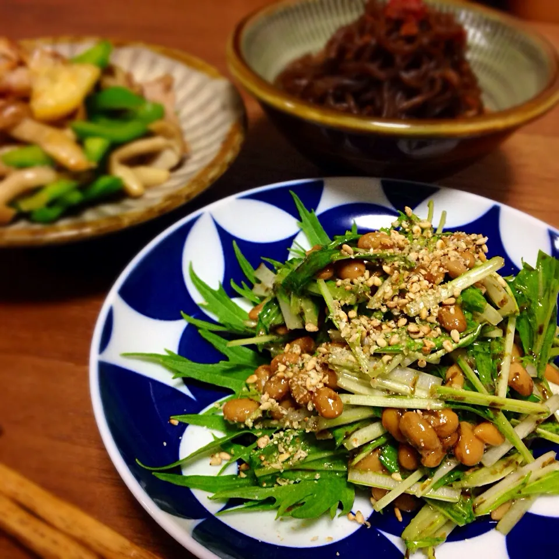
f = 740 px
distance from the soybean near (468, 446) to the green bell pepper strip near (78, 198) is roughly 186 mm
The physical width of the sliced potato comes out to 24 mm.
Width-wise, the soybean near (468, 446) comes in at 9 mm.
